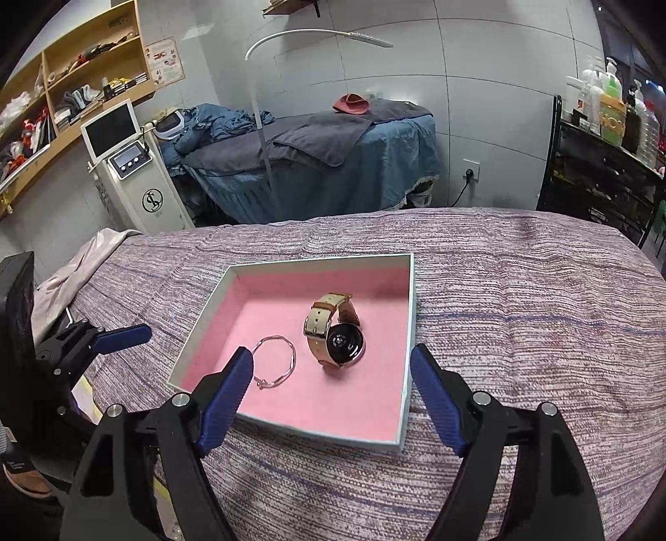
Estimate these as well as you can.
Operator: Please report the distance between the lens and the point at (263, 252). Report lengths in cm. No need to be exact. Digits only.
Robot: 37
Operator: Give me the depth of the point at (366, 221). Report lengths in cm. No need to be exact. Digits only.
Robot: 35
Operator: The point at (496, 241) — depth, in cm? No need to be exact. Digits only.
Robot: 25
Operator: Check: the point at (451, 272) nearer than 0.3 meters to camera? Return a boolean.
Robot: True
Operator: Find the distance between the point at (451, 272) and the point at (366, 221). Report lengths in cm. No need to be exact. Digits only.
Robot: 15
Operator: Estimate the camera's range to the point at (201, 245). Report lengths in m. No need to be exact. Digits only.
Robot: 0.43
